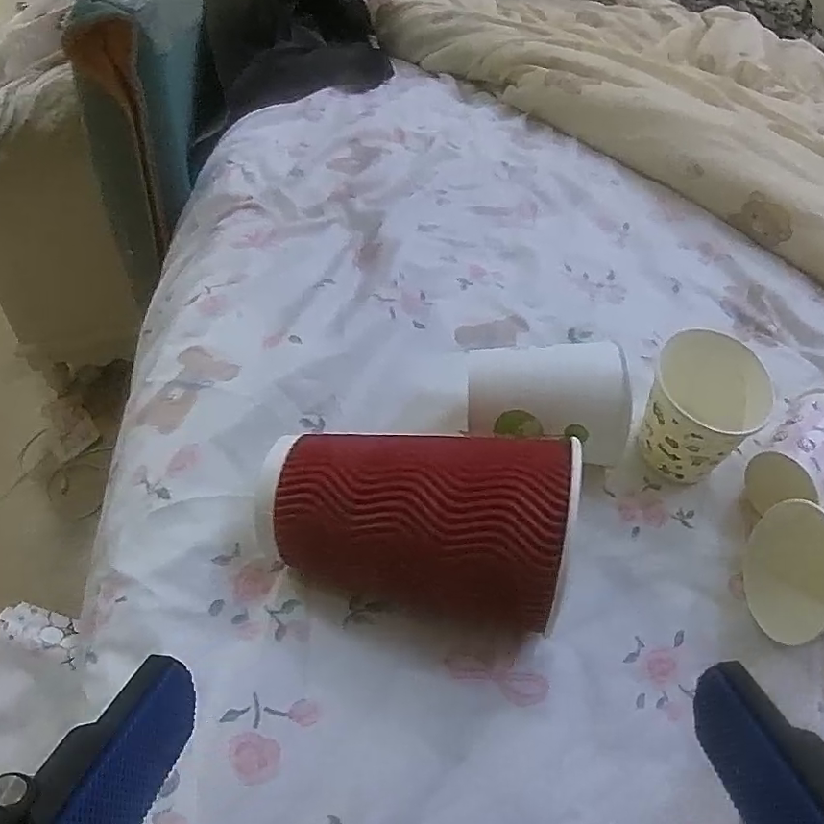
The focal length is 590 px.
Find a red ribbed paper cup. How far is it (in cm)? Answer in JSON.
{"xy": [447, 525], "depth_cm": 21.8}
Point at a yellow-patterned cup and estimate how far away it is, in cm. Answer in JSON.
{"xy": [714, 396], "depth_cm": 28.3}
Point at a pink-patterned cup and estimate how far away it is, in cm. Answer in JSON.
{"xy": [820, 452], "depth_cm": 27.7}
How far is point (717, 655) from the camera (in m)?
0.269
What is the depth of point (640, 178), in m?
0.545
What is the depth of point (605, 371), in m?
0.279
